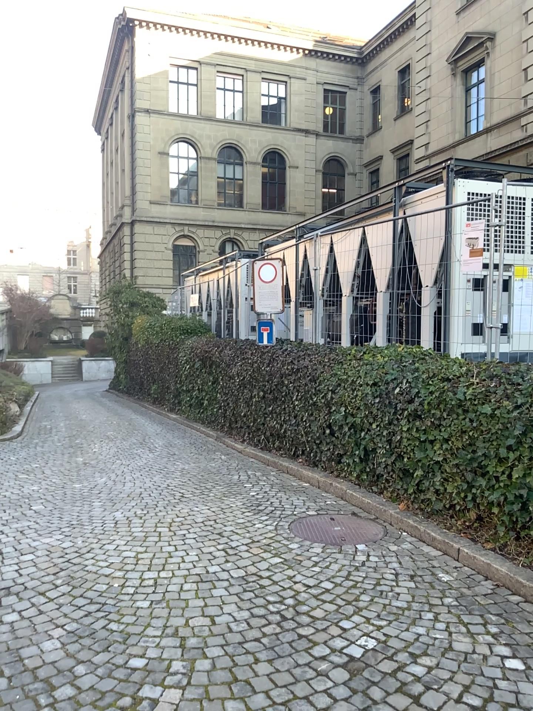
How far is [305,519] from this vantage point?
470cm

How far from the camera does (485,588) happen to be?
11.2 ft

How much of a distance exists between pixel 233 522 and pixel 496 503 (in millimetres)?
1942

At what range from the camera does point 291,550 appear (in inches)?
160

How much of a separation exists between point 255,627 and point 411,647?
0.78 m

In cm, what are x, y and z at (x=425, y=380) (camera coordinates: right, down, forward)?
(128, 26, 478)

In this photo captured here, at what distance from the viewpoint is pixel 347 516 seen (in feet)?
15.7

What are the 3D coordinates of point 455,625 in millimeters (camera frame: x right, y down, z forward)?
(973, 1420, 3051)

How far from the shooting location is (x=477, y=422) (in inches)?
165

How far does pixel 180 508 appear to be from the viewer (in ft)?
16.2

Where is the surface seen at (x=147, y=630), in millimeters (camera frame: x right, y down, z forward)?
(-603, 1441, 3035)

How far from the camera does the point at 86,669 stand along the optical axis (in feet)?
8.85

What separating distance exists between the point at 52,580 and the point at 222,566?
1029 millimetres

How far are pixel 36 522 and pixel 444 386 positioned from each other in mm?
3278

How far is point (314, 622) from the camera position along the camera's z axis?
311cm

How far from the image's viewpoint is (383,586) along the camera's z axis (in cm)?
350
